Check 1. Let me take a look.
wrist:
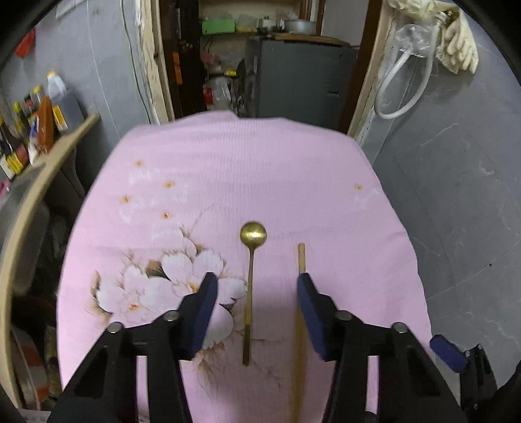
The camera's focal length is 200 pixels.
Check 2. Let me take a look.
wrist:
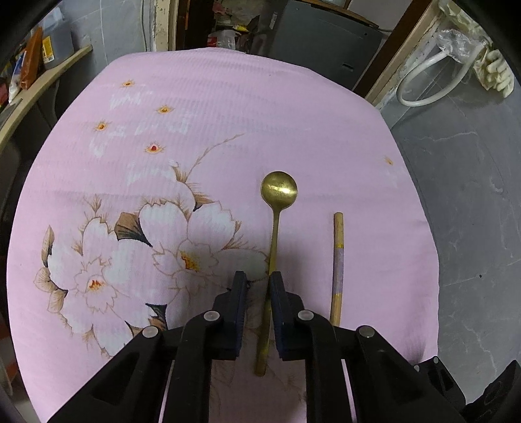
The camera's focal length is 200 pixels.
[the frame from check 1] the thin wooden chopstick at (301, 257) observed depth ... 20.9 cm
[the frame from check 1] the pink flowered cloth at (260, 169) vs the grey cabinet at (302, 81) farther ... The grey cabinet
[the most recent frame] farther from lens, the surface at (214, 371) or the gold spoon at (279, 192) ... The gold spoon at (279, 192)
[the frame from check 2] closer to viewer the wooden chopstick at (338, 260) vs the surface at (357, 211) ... The wooden chopstick at (338, 260)
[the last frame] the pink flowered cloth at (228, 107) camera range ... 16.8 cm
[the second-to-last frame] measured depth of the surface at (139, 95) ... 43.6 cm
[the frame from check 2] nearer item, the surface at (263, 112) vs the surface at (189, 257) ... The surface at (189, 257)
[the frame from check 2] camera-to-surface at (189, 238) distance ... 12.7 cm
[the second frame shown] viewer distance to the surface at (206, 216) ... 13.4 cm
